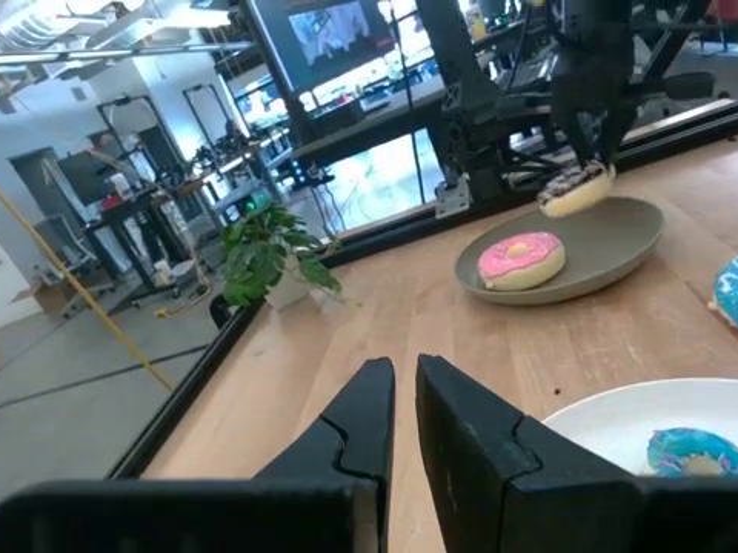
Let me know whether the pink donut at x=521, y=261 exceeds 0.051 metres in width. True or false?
True.

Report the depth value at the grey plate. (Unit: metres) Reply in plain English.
Maybe 0.486 metres.

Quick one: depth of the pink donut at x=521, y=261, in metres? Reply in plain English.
Close to 0.462 metres.

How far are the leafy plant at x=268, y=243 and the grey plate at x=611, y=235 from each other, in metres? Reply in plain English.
Around 0.399 metres.

